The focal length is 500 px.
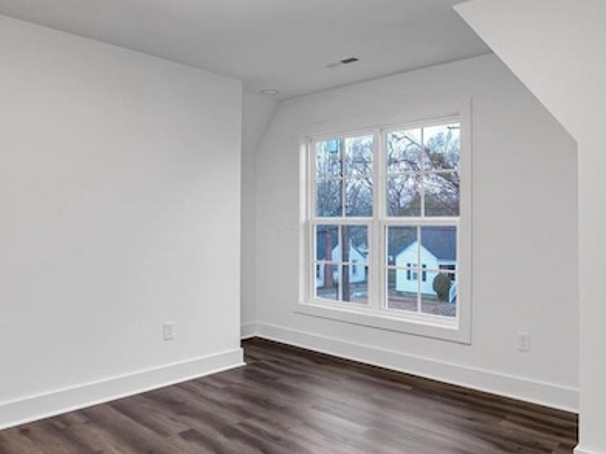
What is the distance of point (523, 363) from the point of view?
11.7ft

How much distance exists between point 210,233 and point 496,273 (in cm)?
224

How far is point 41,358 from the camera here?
10.3 feet

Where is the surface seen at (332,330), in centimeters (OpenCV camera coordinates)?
(27, 98, 473)

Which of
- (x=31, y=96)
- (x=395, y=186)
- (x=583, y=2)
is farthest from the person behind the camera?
(x=395, y=186)

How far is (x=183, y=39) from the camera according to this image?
340cm

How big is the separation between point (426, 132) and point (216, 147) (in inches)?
68.6

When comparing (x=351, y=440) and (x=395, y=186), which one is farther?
(x=395, y=186)

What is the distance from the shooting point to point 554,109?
2568 mm

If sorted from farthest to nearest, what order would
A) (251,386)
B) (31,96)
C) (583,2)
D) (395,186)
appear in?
1. (395,186)
2. (251,386)
3. (31,96)
4. (583,2)

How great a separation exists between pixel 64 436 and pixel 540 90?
3.19m

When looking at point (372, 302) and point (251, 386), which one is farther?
point (372, 302)

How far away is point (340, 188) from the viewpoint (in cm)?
486

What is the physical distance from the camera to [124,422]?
9.97 feet

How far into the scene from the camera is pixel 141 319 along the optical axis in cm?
366

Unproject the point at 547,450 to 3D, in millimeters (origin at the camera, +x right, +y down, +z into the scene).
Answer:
(1324, 1211, 2742)

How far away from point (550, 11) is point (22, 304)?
11.1ft

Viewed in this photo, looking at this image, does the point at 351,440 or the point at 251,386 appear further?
the point at 251,386

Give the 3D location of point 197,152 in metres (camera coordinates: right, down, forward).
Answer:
(-0.85, -0.60, 4.05)

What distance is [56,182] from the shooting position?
3224 millimetres

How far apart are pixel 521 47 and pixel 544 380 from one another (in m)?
2.19

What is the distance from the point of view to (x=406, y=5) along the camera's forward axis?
2.90 metres

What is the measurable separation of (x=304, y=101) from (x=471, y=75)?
170cm
